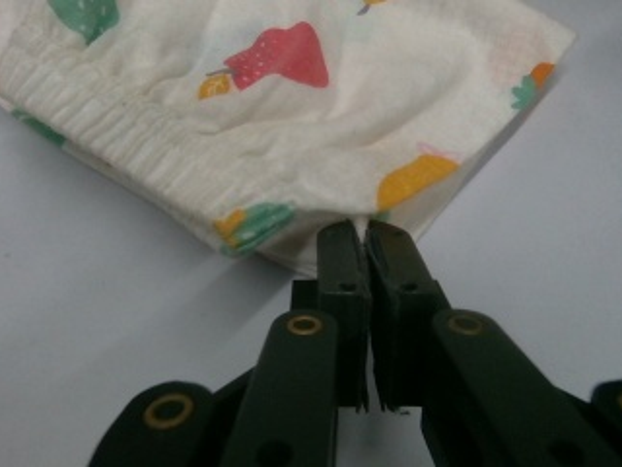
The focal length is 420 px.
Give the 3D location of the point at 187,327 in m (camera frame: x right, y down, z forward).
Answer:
(-0.031, 0.024, 0.107)

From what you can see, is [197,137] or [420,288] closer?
[420,288]

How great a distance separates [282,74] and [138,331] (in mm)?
76

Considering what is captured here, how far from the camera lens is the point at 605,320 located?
118 mm

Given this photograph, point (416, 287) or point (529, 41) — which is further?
point (529, 41)

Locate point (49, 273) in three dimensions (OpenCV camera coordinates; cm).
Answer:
(-6.7, 1.0, 10.9)

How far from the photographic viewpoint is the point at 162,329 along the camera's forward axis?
0.347 ft

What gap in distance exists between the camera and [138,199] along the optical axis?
119 millimetres

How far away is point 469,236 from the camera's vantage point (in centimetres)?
12.4

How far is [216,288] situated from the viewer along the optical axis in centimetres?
11.1

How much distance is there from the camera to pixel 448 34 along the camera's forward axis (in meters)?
0.131

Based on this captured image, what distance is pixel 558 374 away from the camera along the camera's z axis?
111 millimetres

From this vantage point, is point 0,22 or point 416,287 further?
point 0,22

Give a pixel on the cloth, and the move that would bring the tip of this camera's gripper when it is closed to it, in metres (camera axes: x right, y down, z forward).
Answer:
[292, 127], offset (-0.016, -0.034, -0.009)

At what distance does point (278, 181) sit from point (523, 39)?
0.095 metres

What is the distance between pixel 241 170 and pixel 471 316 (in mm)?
54

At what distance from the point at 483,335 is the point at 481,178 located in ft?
0.266

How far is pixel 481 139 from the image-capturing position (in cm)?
11.4
